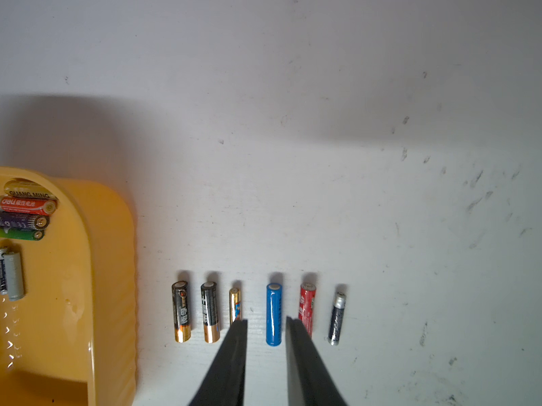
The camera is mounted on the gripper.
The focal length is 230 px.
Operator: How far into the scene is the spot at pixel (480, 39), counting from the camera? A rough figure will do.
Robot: 18 centimetres or so.
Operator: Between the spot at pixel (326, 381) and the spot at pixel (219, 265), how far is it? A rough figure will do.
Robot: 15 centimetres or so.
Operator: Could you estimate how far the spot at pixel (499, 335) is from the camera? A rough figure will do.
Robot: Close to 20 centimetres.
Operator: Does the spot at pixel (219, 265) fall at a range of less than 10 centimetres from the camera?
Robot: no
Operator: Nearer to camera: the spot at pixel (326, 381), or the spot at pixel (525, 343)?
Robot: That would be the spot at pixel (326, 381).
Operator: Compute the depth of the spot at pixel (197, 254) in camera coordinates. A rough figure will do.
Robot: Somewhere near 20 centimetres.
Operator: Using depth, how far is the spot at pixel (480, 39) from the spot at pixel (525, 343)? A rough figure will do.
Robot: About 23 centimetres apart.
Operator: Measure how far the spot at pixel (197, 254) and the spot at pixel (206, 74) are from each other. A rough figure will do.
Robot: Roughly 14 centimetres in a straight line.
